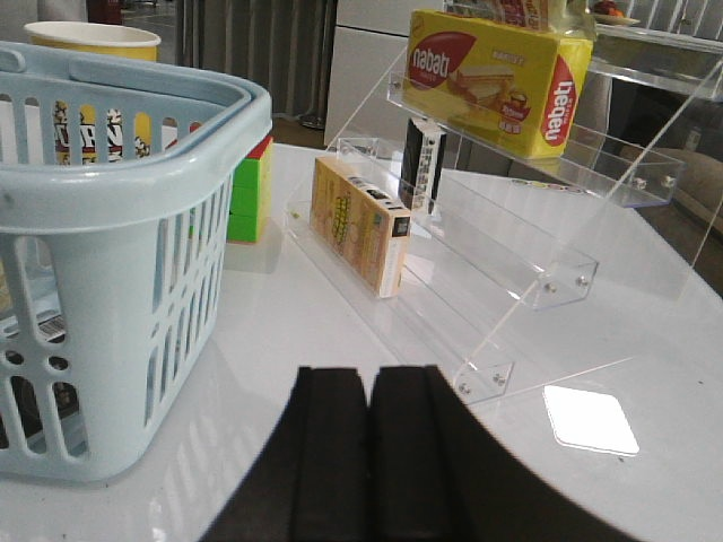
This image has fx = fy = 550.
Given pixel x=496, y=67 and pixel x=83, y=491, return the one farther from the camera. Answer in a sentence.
Pixel x=496, y=67 lies farther out.
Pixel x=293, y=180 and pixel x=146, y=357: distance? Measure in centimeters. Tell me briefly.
Roughly 50.8 cm in a straight line.
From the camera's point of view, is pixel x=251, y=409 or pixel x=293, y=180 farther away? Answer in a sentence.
Pixel x=293, y=180 is more distant.
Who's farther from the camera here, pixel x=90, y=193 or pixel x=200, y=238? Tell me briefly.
pixel x=200, y=238
